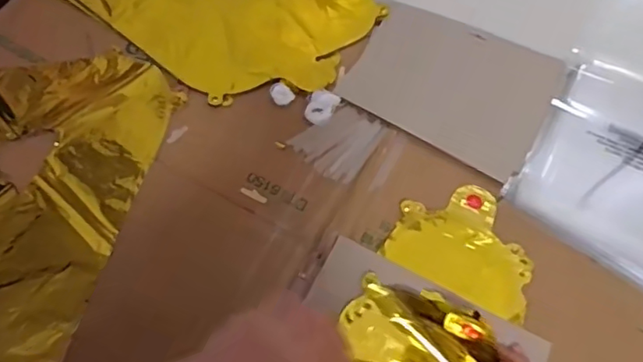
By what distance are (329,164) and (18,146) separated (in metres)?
0.315

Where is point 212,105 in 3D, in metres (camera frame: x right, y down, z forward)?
(-0.117, -0.080, 0.594)

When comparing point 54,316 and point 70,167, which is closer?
point 54,316

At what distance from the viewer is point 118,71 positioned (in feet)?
1.961

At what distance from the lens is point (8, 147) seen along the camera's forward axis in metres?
0.535

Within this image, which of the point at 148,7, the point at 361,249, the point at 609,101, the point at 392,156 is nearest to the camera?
the point at 361,249

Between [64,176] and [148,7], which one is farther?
[148,7]

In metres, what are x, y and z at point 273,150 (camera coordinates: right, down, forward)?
(-0.050, -0.031, 0.576)

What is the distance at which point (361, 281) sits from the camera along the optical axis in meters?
0.510

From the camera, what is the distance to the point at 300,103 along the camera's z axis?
0.607 metres

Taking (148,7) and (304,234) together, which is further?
(148,7)

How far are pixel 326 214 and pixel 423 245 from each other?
0.092 meters

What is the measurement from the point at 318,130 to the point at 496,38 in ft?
0.814

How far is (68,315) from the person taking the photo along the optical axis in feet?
1.529

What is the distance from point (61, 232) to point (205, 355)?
20.9cm

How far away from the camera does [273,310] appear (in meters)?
0.405

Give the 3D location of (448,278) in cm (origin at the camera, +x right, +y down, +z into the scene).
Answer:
(11.0, 8.7, 53.3)

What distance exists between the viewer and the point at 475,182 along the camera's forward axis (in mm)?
586

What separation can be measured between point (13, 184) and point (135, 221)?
0.425 ft

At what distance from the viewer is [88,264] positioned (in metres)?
0.488

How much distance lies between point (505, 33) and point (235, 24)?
1.058 feet

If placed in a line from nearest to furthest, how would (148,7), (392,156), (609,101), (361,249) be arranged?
(361,249), (392,156), (148,7), (609,101)

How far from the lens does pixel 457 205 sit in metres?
0.570
